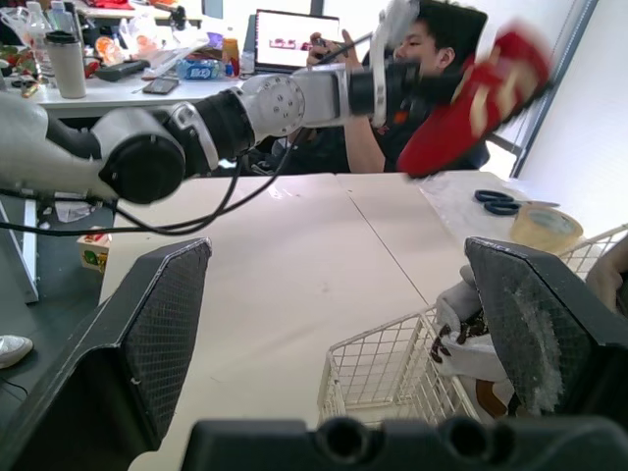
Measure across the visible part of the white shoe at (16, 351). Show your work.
Actual size ≈ 7.9 cm
Endpoints: (16, 336), (16, 362)
Size in pixels = 362 - 336 = 26 px
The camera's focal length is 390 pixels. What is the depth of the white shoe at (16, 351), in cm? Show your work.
Distance = focal length * actual size / size in pixels = 390 * 7.9 / 26 = 118.5 cm
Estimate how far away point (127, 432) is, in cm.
6.6
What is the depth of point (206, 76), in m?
1.37
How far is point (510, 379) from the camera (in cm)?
8.0
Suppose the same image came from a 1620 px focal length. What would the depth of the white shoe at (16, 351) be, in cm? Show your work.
Distance = focal length * actual size / size in pixels = 1620 * 7.9 / 26 = 492.2 cm
